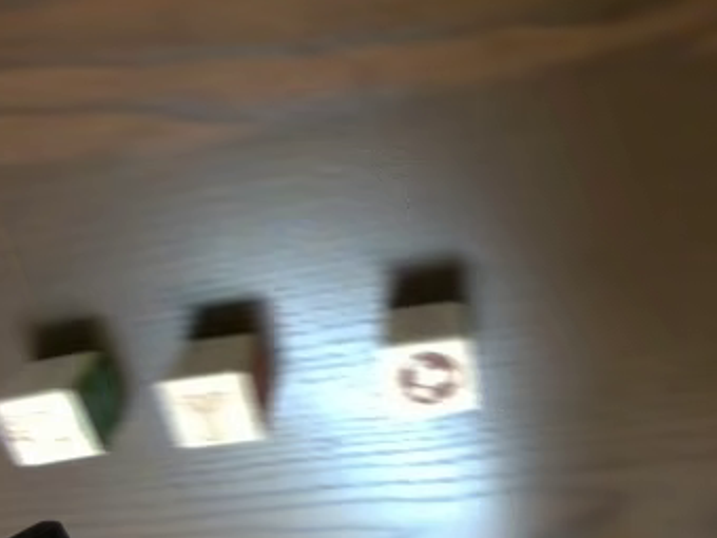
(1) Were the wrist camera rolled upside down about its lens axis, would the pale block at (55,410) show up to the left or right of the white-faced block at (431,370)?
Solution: Right.
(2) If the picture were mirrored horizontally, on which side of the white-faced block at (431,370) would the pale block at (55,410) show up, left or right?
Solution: Right.
